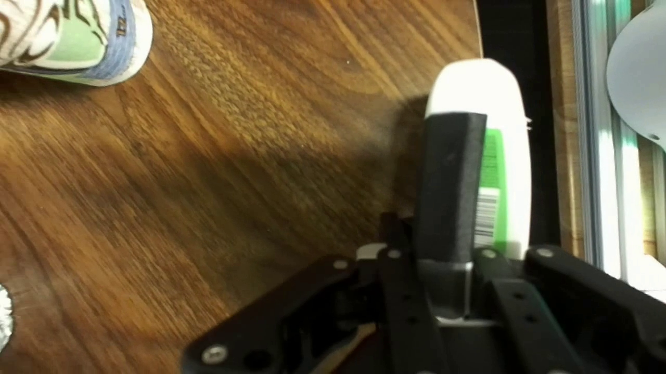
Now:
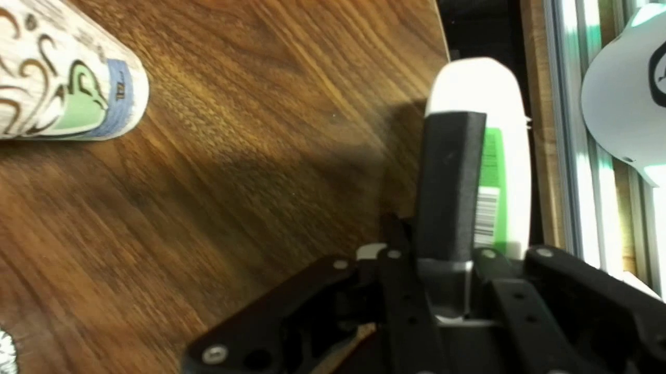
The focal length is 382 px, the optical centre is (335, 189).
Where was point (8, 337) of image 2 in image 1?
[4, 291]
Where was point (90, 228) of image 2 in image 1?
[89, 178]
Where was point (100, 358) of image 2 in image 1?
[97, 314]
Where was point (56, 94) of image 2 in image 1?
[50, 15]
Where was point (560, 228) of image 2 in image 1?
[578, 209]
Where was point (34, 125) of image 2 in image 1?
[26, 50]
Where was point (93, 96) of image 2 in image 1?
[92, 27]
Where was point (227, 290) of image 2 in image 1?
[230, 246]
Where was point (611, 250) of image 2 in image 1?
[631, 233]
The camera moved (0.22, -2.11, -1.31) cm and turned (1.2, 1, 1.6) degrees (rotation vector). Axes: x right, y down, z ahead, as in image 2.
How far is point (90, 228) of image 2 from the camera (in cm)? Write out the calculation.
In image 1: (89, 178)
Lens distortion: small
Corrected for the turn = (89, 178) rotated by (-1.2, -1, -1.6) degrees = (79, 193)
Parallax in y = 193 - 228 = -35 px
Pixels from centre = 193 - 189 = 4 px
Depth = (focal length * move down - pixels from centre * move ahead) / parallax = (382 * (-2.11) - 4 * (-1.31)) / (-35) = (-806.02 - (-5.24)) / (-35) = -800.78 / (-35) = 22.9 cm
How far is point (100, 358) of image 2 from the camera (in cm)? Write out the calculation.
In image 1: (97, 314)
Lens distortion: small
Corrected for the turn = (97, 314) rotated by (-1.2, -1, -1.6) degrees = (90, 331)
Parallax in y = 331 - 358 = -27 px
Pixels from centre = 331 - 189 = 142 px
Depth = (focal length * move down - pixels from centre * move ahead) / parallax = (382 * (-2.11) - 142 * (-1.31)) / (-27) = (-806.02 - (-186.02)) / (-27) = -620 / (-27) = 23.0 cm
